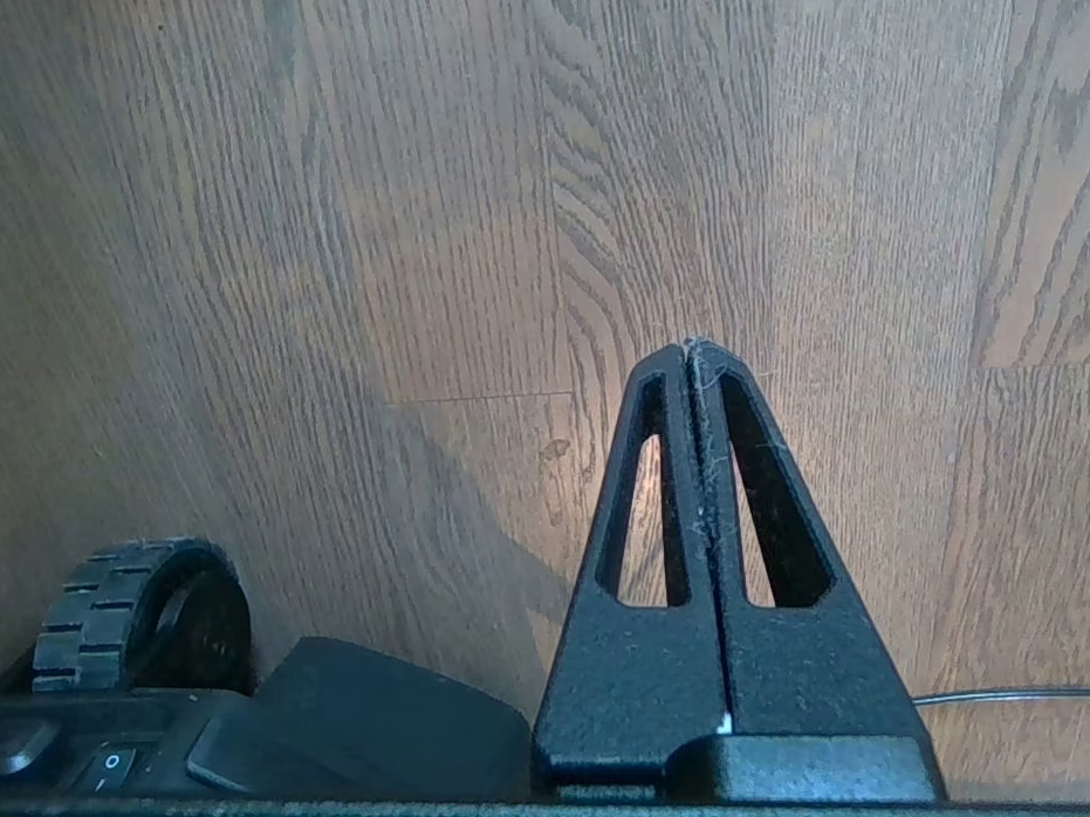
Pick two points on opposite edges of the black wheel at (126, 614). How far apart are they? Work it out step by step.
Real size: about 12.0 cm
Edge pixels: (48, 614), (249, 615)
Apparent size = sqrt((249 - 48)^2 + (615 - 614)^2) = 201 px
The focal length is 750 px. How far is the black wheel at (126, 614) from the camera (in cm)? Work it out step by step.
Depth = focal length * real size / apparent size = 750 * 12.0 / 201 = 44.8 cm
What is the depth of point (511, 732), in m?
0.529
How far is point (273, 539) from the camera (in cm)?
52.9
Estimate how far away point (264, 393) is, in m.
0.485
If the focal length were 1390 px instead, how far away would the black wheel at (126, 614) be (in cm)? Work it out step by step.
Depth = focal length * real size / apparent size = 1390 * 12.0 / 201 = 83.0 cm
